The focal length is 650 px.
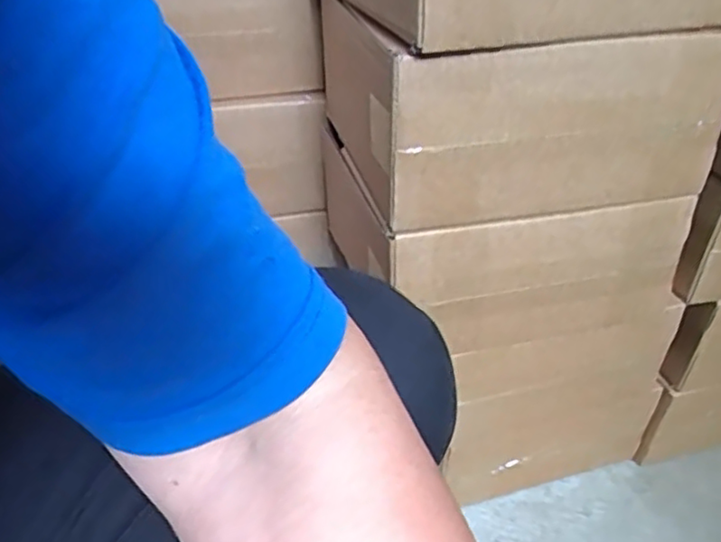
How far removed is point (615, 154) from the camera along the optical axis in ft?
1.50

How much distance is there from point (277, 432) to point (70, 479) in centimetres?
13.9

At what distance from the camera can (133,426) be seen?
8.50 inches

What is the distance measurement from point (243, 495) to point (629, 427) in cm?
58.9

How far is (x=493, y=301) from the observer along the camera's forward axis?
1.670ft

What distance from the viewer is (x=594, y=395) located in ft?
2.10

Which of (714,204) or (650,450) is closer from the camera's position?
(714,204)

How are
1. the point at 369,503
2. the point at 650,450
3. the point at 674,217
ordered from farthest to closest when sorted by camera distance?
1. the point at 650,450
2. the point at 674,217
3. the point at 369,503

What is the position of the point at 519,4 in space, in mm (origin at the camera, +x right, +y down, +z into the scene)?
(91, -153, 375)

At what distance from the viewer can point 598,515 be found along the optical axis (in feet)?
2.30

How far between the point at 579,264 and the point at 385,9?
24.2cm

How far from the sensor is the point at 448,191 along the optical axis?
1.482 feet

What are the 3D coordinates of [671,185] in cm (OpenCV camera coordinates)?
(23.4, -6.4, 48.4)

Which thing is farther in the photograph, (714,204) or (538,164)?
(714,204)

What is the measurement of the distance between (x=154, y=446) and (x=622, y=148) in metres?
0.38

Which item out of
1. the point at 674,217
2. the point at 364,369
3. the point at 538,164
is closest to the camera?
the point at 364,369

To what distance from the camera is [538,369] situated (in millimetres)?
583

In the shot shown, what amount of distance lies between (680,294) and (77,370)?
53.2 cm

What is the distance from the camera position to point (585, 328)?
561 mm

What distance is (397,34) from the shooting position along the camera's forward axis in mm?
408

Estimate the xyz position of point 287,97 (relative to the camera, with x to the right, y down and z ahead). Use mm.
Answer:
(-71, -170, 643)

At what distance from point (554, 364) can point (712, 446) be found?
1.054ft

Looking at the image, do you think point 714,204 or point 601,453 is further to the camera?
point 601,453
